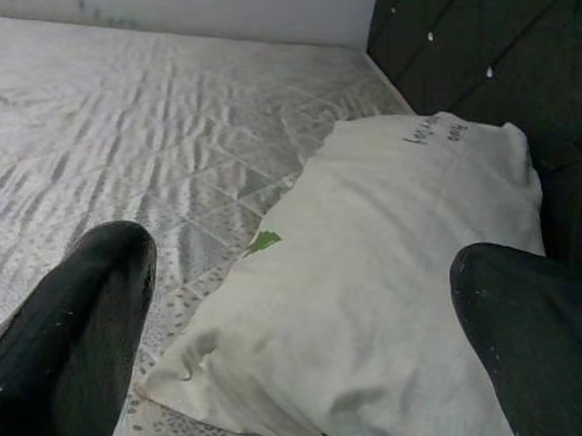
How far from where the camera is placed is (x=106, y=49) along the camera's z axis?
1.190 meters

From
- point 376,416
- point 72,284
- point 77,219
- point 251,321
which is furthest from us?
point 77,219

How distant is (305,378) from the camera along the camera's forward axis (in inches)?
14.70

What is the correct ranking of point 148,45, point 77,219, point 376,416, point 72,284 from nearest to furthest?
point 72,284 < point 376,416 < point 77,219 < point 148,45

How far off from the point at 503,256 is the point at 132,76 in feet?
3.616

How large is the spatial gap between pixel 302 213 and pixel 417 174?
0.141 metres

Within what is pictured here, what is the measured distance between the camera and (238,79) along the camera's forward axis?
3.705ft

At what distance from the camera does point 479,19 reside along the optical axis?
863 millimetres

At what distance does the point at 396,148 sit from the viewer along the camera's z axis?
60.2 centimetres

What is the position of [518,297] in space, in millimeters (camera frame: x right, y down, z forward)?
(38, 14, 81)

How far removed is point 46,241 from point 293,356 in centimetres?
38.3

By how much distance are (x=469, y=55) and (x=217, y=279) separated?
2.078 ft

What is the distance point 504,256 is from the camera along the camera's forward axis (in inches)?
3.56

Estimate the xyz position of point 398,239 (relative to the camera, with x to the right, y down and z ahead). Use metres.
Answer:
(0.100, 0.021, 0.450)

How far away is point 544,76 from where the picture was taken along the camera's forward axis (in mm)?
699

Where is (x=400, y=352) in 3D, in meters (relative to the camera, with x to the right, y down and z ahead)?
(0.083, 0.103, 0.367)

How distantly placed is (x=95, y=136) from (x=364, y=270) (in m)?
0.602

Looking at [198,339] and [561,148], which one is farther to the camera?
[561,148]

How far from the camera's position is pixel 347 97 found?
1.122 m

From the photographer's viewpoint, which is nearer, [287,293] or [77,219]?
[287,293]

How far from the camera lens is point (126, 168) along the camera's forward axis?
29.76 inches

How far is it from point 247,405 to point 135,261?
0.355 metres

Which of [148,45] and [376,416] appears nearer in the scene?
[376,416]
